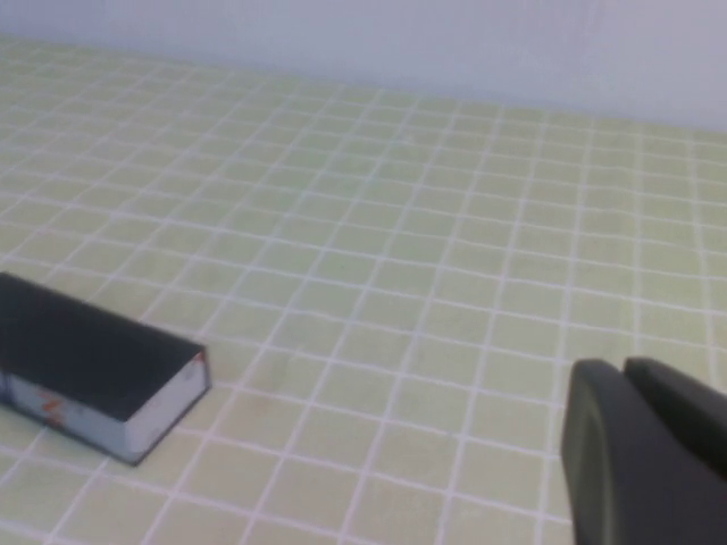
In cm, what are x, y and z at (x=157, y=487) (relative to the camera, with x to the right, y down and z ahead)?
(-11.2, 11.0, 38.1)

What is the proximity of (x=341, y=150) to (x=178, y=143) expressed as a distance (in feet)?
0.532

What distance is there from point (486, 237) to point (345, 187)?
0.461 feet

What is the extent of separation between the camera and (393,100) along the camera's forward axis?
0.759 m

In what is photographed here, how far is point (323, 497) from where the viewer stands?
375 millimetres

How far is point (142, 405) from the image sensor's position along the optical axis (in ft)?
1.247

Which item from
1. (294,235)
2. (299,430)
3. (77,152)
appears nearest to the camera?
(299,430)

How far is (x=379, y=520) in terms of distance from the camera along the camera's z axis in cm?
36.4

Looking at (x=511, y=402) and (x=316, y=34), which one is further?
(x=316, y=34)

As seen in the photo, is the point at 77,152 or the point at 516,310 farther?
the point at 77,152

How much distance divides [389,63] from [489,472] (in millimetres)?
526

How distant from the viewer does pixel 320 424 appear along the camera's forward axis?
41.4 cm

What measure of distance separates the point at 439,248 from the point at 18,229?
0.347 m

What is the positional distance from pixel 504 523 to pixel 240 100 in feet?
1.840

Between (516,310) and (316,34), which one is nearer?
(516,310)

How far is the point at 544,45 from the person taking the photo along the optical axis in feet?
2.304

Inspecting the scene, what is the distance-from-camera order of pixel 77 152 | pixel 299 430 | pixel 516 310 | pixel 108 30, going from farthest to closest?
pixel 108 30
pixel 77 152
pixel 516 310
pixel 299 430

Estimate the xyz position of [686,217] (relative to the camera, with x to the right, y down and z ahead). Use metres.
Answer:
(0.270, -0.058, 0.576)

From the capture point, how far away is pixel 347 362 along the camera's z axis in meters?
0.453

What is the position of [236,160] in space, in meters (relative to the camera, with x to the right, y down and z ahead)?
(-0.119, -0.121, 0.659)

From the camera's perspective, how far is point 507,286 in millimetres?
511

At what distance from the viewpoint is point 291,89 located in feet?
2.581

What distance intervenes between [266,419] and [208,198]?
26.1cm
